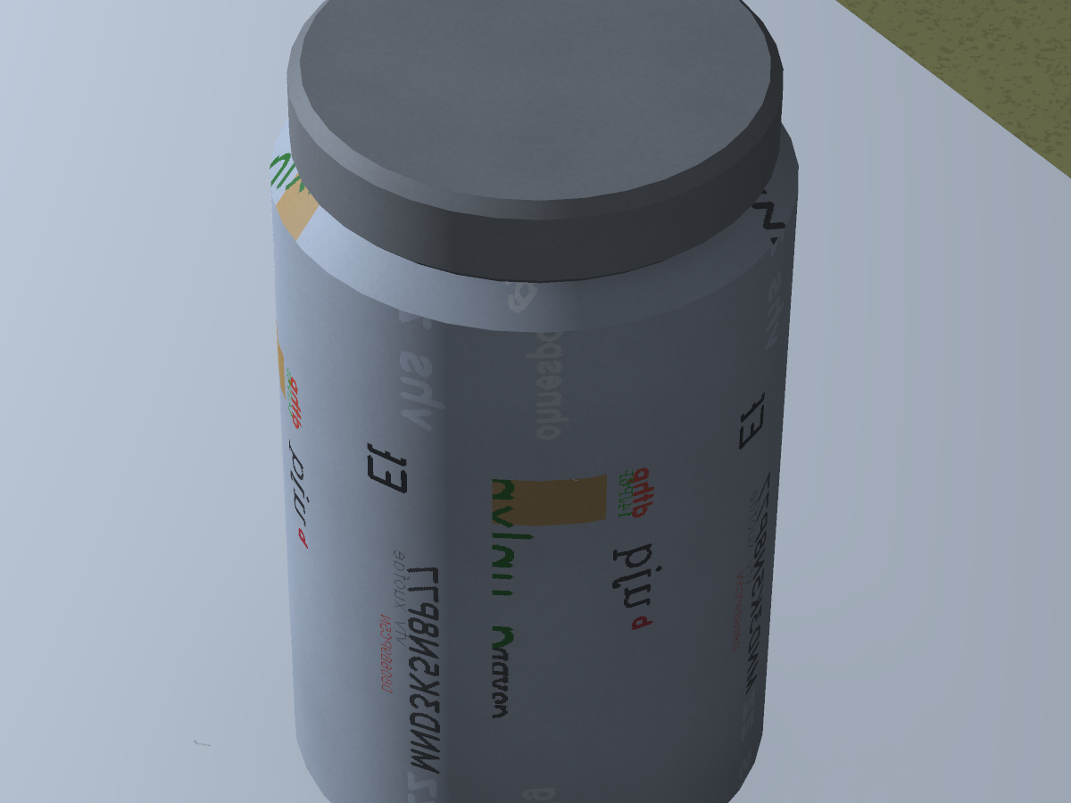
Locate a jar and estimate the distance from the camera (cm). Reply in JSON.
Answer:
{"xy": [532, 394], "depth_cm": 55.6}

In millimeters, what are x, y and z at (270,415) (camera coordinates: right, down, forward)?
(-51, 3, 723)

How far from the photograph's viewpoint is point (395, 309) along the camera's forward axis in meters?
0.55

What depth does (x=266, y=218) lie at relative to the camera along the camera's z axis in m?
0.77

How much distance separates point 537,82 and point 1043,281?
221mm

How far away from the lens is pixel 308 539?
0.60 meters

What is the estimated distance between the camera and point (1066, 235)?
769 mm

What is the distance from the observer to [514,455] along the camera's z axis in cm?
56.3

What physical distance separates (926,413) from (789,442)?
0.03m

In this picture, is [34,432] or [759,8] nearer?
[34,432]

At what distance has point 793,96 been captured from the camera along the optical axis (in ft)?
2.64

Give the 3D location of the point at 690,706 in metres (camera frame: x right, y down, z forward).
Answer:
(0.025, 0.049, 0.610)

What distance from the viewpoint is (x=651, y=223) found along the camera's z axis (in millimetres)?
545

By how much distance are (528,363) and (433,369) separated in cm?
1.5

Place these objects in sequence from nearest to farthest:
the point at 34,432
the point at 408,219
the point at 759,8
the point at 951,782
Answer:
the point at 408,219 < the point at 951,782 < the point at 34,432 < the point at 759,8

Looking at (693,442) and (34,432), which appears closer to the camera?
(693,442)

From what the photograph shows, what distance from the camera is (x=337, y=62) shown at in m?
0.56
